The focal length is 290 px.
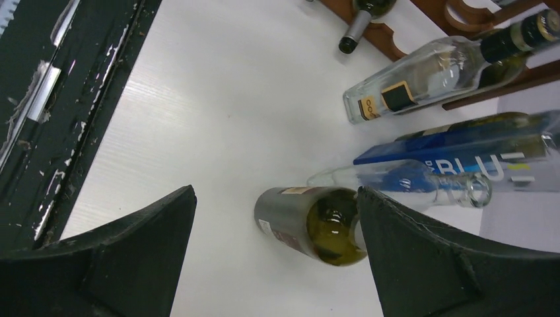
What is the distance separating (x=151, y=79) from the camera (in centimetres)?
39.0

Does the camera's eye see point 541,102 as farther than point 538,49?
Yes

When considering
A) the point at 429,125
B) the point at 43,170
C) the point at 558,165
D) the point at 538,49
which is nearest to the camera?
the point at 558,165

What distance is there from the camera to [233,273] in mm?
405

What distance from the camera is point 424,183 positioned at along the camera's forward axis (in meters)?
0.267

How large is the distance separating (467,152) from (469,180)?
0.089 meters

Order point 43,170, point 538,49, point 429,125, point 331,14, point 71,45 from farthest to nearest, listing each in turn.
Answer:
point 429,125, point 331,14, point 71,45, point 43,170, point 538,49

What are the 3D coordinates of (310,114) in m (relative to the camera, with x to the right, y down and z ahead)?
(0.053, -0.074, 0.471)

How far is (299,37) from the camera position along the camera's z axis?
47.6cm

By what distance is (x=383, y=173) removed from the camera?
0.323 m

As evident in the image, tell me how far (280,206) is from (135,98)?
0.244 metres

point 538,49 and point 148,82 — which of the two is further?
point 148,82

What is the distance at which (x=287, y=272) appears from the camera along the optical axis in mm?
433

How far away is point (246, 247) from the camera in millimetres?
415

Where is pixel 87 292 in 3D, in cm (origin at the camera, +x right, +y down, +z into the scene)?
(-4.4, 3.1, 6.6)

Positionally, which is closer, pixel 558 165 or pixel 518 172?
pixel 558 165

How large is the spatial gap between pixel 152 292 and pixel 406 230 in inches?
3.51

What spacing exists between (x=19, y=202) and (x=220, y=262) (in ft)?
0.816

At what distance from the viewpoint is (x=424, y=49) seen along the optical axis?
0.330 m

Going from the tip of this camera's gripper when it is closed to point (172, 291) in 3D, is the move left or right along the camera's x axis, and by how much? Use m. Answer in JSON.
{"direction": "left", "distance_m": 0.043}

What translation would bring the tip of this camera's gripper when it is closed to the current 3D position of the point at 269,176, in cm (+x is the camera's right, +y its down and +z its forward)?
(-1.2, 0.9, 28.7)

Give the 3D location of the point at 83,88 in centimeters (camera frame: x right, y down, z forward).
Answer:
(-24.8, -9.1, 36.0)

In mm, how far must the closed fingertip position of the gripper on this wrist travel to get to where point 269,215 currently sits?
203

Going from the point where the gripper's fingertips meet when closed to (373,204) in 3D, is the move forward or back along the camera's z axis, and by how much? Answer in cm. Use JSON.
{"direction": "back", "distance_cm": 2.4}

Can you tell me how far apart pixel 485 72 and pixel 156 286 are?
42.7 centimetres

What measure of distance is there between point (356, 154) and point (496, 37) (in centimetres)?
25.7

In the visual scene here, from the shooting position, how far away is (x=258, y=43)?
0.450 metres
